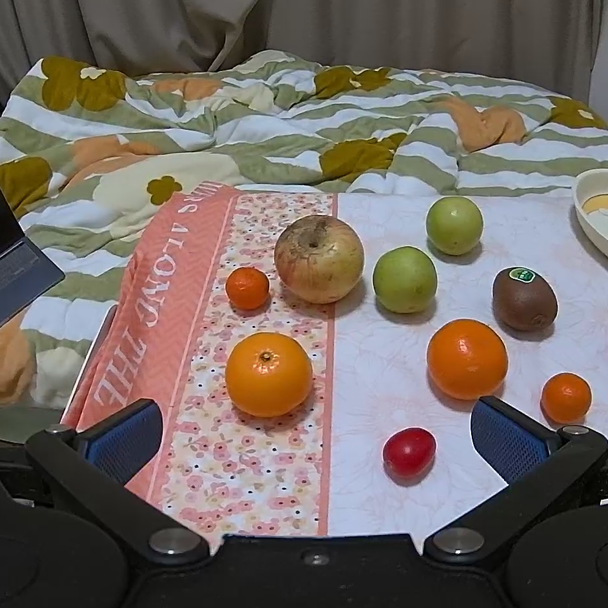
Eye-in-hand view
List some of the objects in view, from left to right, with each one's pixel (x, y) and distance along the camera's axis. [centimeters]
orange fruit: [246, 288]; 38.8 cm
orange fruit: [268, 374]; 30.3 cm
green round fruit: [405, 279]; 36.8 cm
red cherry tomato: [408, 452]; 28.0 cm
green round fruit: [454, 224]; 42.2 cm
orange fruit: [466, 359]; 31.1 cm
brown kiwi: [523, 300]; 35.3 cm
orange fruit: [566, 398]; 29.6 cm

